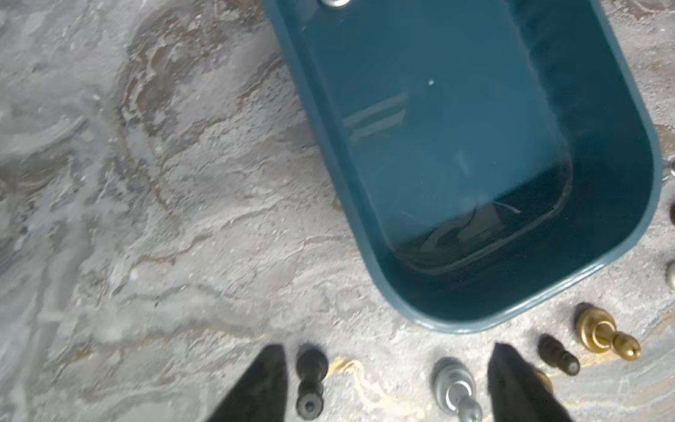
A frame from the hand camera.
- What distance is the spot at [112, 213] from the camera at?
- 0.257 m
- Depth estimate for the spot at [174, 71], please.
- 0.254 m
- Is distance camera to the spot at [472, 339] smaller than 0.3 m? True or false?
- true
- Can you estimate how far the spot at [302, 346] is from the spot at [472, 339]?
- 0.103 m
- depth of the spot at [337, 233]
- 0.257 m
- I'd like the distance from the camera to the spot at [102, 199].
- 0.256 m
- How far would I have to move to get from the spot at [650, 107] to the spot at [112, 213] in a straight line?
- 0.350 m
